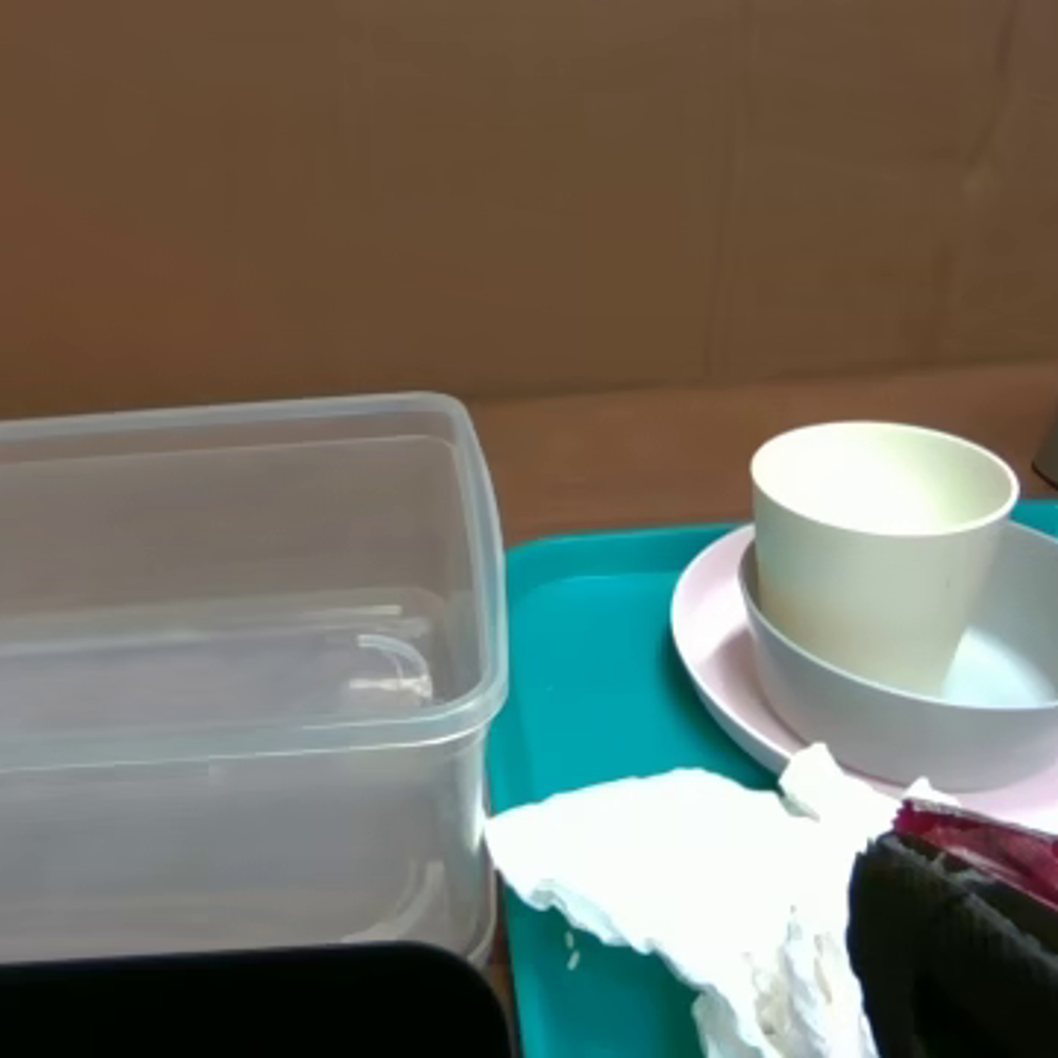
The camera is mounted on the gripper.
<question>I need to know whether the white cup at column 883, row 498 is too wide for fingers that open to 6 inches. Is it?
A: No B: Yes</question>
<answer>A</answer>
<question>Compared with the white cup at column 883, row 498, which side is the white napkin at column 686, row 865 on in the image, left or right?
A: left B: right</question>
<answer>A</answer>
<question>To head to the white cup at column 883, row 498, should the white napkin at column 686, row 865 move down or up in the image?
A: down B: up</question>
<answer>B</answer>
